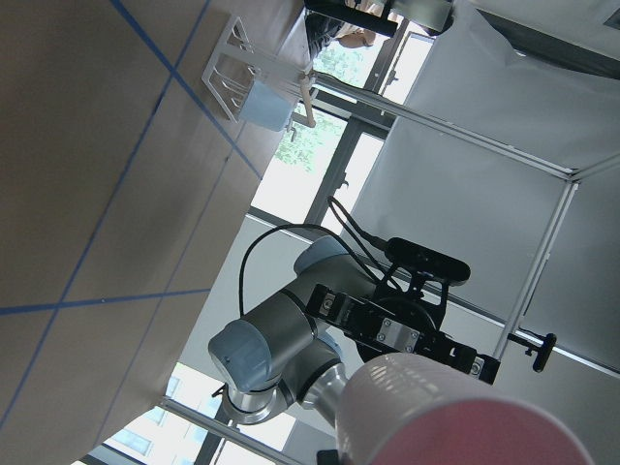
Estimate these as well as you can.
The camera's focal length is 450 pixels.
Which has the larger depth value, pixel [36, 78] or pixel [173, 104]?
(1) pixel [173, 104] (2) pixel [36, 78]
Answer: 1
Less than 1100 mm between the lens and pixel [25, 58]?
(1) Yes (2) No
Answer: 1
Work out which of pixel [185, 51] and pixel [618, 102] is closer to the camera.
(1) pixel [618, 102] (2) pixel [185, 51]
Answer: 2
How far off is pixel [124, 375] from whoever took this picture?
(1) 581 mm (2) 1029 mm (3) 1823 mm (4) 328 mm
Answer: 2
How far apart, point to point, are pixel [173, 104] and pixel [185, 51]?
(1) 85 mm (2) 813 mm (3) 384 mm (4) 181 mm
Answer: 1
